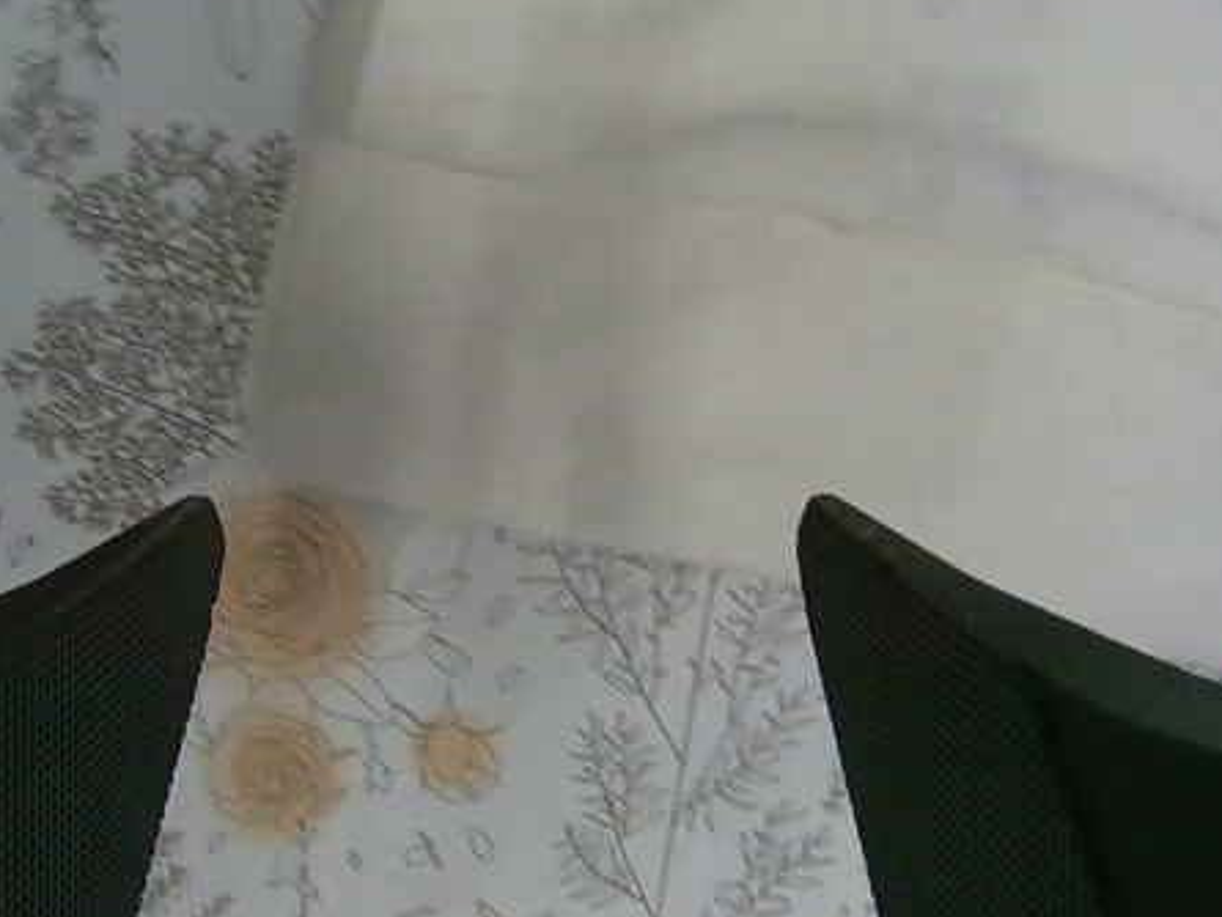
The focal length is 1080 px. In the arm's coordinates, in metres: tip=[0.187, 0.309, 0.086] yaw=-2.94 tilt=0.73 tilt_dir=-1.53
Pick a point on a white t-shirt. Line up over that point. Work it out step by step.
White t-shirt: pixel (874, 127)
Going straight down, the gripper lands at: (464, 424)
Offset right in the picture ≈ 0.083 m
Offset up in the picture ≈ 0.060 m
Picture right, in the arm's axes = (cos(yaw), sin(yaw)) = (cos(-2.94), sin(-2.94)) = (-0.980, -0.200)
Picture up, in the arm's axes = (-sin(yaw), cos(yaw)) = (0.200, -0.980)
Move = offset right × picture right + offset up × picture up = 0.083 × (-0.980, -0.200) + 0.060 × (0.200, -0.980) = (-0.069, -0.075) m
Target = tip + move = (0.187, 0.309) + (-0.069, -0.075) = (0.118, 0.234) m
Length of the move = √((-0.069)² + (-0.075)²) = 0.102 m
Lined up already (within 0.02 m)? 0.102 ≥ 0.02, so no
